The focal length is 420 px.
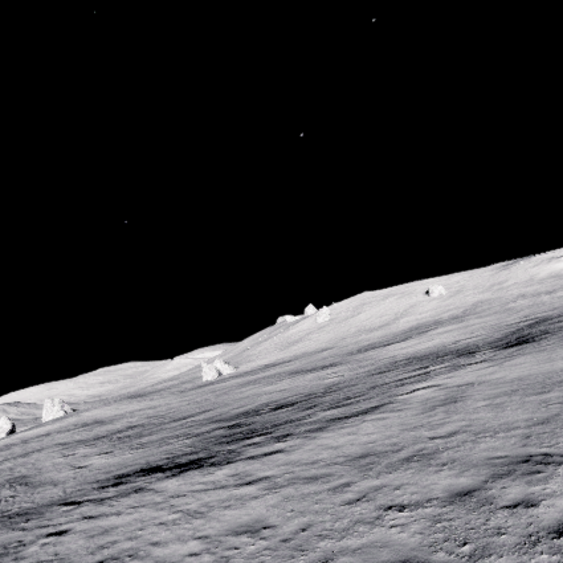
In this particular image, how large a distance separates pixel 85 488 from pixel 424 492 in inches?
589

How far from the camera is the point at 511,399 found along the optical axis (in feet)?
44.0

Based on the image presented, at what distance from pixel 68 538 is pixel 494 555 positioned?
11.0 metres

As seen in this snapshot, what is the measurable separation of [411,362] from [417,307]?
4848 centimetres

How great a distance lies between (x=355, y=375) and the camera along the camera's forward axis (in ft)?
104

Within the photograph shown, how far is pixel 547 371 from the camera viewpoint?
15804 millimetres

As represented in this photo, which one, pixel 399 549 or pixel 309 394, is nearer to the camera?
pixel 399 549

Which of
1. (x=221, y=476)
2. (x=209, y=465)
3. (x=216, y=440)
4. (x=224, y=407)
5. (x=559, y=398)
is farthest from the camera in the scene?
(x=224, y=407)

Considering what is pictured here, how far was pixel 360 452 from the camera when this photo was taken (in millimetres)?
12368

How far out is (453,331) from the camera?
43.3 metres

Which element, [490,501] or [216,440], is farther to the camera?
[216,440]

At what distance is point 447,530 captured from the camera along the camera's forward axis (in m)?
6.94

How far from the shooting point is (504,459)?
9051mm

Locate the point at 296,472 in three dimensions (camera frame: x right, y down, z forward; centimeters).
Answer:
(43, 530, 1224)

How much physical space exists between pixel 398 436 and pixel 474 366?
34.5ft

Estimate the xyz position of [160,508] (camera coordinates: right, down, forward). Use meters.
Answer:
(-3.35, 6.32, 12.45)

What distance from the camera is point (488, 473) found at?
858 centimetres

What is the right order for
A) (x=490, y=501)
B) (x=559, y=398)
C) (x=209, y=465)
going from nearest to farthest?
(x=490, y=501) → (x=559, y=398) → (x=209, y=465)

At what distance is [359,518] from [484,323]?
39.7m

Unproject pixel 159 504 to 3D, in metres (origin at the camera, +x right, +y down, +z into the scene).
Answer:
(-3.50, 6.42, 12.88)

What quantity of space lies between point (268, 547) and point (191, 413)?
97.7 ft

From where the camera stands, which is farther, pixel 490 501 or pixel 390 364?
pixel 390 364

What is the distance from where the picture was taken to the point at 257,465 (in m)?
14.1
